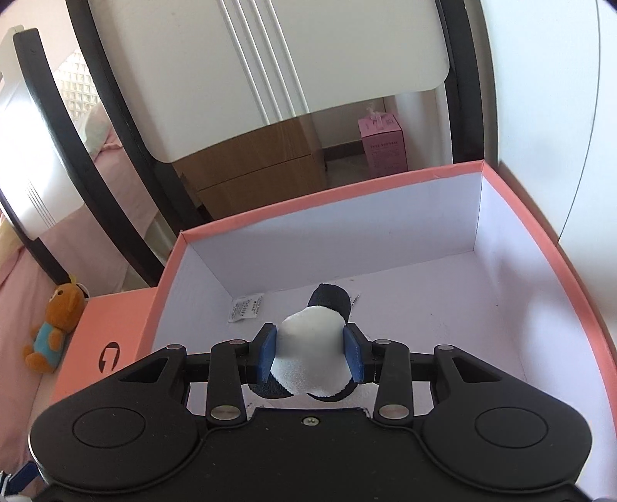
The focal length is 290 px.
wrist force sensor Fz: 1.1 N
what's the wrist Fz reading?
1.1 N
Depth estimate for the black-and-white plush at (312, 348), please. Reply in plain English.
The distance between the lens and the black-and-white plush at (312, 348) is 0.127 meters.
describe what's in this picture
A black two-jaw gripper has a round black-and-white plush-like item between its fingers over an open box with a white interior and coral rim, with an orange and blue stuffed toy off to the left and more boxes behind.
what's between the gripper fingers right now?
a round black-and-white plush-like item
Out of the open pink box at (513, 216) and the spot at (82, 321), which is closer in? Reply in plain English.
Between the open pink box at (513, 216) and the spot at (82, 321), the lens is nearest to the open pink box at (513, 216).
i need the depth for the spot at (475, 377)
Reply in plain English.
In this image, the depth of the spot at (475, 377) is roughly 0.071 meters.
